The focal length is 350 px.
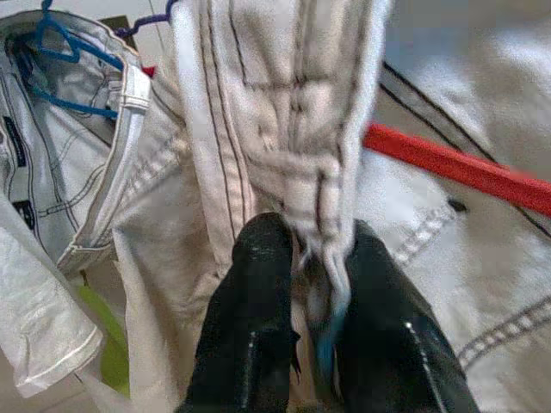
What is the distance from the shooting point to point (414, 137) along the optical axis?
0.090 m

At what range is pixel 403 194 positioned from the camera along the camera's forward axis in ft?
0.311

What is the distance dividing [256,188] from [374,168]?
3.4cm

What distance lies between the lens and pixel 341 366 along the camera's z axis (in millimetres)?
66

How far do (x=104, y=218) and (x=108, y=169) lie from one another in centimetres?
5.7

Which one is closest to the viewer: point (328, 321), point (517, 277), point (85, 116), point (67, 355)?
point (328, 321)

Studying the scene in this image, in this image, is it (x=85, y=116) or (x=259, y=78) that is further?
(x=85, y=116)

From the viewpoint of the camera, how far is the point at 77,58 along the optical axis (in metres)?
0.396

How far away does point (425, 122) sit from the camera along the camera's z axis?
8.9cm

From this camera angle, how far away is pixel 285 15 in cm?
8.0

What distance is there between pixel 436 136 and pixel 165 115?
0.286 ft

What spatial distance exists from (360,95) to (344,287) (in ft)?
0.123

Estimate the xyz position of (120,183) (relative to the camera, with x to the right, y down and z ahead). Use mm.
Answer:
(-161, -22, 357)

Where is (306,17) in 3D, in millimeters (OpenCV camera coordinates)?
(6, -41, 76)

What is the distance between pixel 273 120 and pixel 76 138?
0.486m

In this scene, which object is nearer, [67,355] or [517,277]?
[517,277]

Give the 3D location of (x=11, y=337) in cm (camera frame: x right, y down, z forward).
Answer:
(-22.7, 11.3, 29.5)

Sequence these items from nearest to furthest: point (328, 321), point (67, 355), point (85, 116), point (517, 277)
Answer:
point (328, 321) → point (517, 277) → point (67, 355) → point (85, 116)

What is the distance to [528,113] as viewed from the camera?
0.077 metres

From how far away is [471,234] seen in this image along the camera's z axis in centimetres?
9.5

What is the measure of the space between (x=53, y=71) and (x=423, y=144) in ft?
1.618

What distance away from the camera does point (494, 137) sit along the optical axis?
83mm

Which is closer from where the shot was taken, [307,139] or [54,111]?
[307,139]
